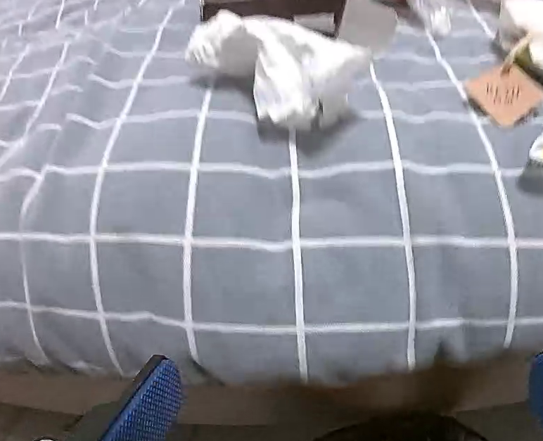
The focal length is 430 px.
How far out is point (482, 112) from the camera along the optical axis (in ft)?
0.686

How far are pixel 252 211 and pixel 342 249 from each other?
0.143ft

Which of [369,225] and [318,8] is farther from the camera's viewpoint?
[318,8]

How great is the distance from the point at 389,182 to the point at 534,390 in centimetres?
11.9

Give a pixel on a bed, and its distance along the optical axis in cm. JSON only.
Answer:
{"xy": [285, 230], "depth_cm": 18.9}

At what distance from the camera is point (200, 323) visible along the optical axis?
18.5 centimetres

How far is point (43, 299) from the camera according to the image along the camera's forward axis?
19.8 cm

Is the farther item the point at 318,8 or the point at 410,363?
the point at 318,8

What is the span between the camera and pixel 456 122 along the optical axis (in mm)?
206

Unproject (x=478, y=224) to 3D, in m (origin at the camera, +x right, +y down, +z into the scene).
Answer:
(0.091, 0.001, 0.176)

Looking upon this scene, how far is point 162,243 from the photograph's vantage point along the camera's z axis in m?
0.191

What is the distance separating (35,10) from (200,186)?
0.380 metres

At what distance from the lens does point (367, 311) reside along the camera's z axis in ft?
0.579

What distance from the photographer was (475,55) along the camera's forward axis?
254 mm

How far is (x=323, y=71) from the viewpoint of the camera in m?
0.187

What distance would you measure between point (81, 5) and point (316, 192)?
1.146 ft

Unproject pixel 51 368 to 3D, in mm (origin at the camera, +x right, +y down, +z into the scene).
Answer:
(-131, 82, 217)
